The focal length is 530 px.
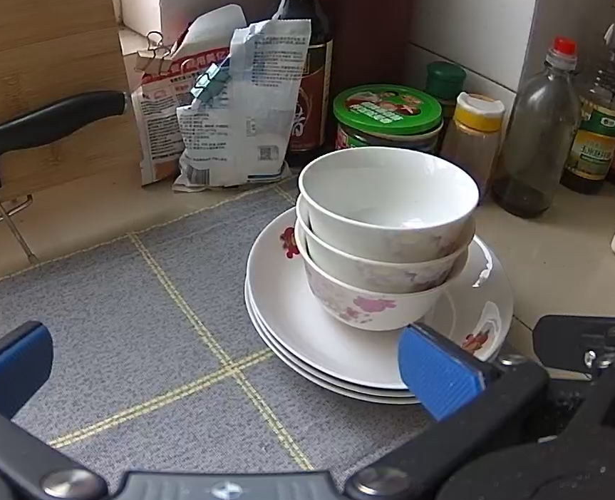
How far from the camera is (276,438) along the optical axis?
30.5 centimetres

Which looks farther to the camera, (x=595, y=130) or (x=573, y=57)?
(x=595, y=130)

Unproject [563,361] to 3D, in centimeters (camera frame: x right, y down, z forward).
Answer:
(8.8, 3.9, 16.3)

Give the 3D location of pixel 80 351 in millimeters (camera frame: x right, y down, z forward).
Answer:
(-152, 72, 334)

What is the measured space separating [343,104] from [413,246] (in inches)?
9.65

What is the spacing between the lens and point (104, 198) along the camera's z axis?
18.36 inches

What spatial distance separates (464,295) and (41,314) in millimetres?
308

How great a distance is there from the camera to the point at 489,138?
472mm

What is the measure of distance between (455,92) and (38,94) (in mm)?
383

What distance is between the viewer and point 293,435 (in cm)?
30.7

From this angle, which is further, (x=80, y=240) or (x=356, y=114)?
(x=356, y=114)

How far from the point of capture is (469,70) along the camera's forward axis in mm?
517

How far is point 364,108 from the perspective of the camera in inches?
18.82

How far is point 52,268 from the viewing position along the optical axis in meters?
0.388

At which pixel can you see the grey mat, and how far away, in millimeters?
(126, 329), 355 millimeters

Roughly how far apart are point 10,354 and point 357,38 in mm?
472

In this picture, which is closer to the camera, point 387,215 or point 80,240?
point 387,215

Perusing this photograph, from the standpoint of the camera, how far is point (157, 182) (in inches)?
19.50
